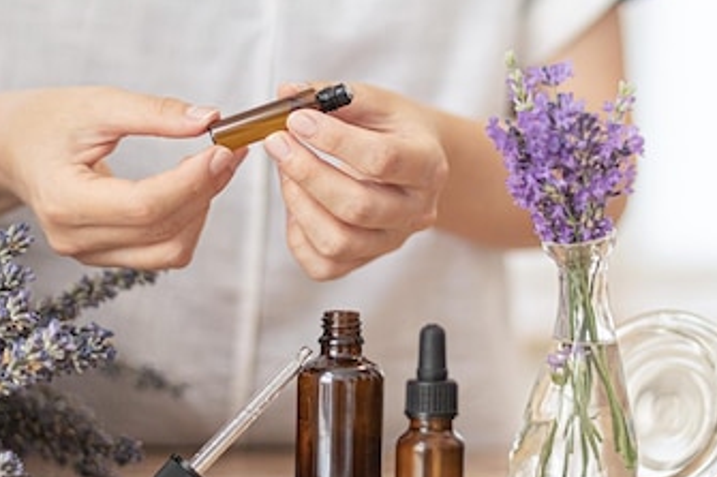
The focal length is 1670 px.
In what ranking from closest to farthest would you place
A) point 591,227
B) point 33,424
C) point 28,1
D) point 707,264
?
point 591,227 < point 33,424 < point 28,1 < point 707,264

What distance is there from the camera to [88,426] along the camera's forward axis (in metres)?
1.12

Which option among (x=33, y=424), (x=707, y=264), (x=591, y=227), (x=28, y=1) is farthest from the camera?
(x=707, y=264)

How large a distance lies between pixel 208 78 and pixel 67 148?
0.31m

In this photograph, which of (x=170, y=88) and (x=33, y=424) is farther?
(x=170, y=88)

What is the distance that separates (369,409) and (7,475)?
0.20m

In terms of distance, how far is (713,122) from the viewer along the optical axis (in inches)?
116

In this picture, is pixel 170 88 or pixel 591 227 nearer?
pixel 591 227

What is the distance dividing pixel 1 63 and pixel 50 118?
31 cm

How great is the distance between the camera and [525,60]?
4.70 feet

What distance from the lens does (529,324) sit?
8.98 ft

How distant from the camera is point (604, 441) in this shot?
910mm

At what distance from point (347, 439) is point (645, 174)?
6.89 ft

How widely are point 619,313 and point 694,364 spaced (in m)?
1.80

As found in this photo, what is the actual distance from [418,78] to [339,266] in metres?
0.34

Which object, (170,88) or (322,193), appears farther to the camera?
(170,88)

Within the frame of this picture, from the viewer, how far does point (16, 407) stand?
1105mm

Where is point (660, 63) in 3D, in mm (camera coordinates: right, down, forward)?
(534, -311, 2928)

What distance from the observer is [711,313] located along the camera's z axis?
2.75 m

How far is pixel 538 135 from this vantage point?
88 cm

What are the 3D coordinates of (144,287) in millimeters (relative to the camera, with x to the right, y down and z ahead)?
(-172, 40, 1355)

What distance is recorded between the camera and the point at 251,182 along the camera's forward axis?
4.47 ft

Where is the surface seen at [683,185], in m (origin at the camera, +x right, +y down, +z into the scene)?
(0.58, -0.09, 2.94)
